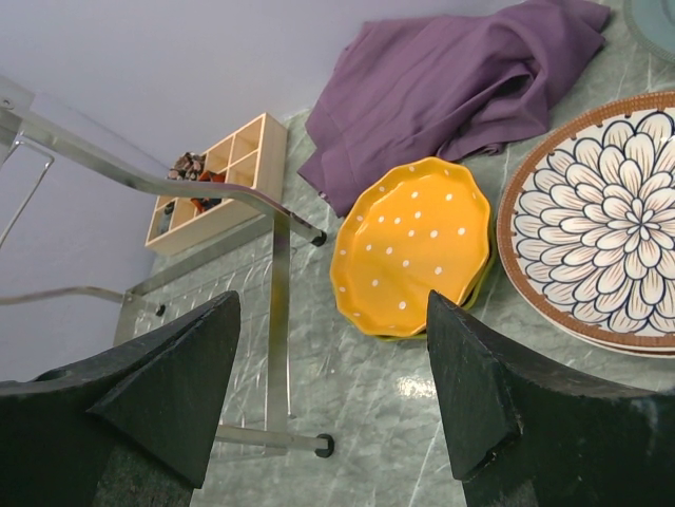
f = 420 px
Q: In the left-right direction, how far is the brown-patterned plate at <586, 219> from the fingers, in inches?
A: right by 8.1 inches
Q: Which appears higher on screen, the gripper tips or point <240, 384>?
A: the gripper tips
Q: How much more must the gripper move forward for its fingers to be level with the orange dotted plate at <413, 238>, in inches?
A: 8.3 inches
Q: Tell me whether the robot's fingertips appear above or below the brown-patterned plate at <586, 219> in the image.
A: below
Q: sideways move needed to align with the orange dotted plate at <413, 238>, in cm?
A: right by 7.6 centimetres
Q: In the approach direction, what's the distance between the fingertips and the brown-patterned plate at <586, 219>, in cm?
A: 16.3 centimetres
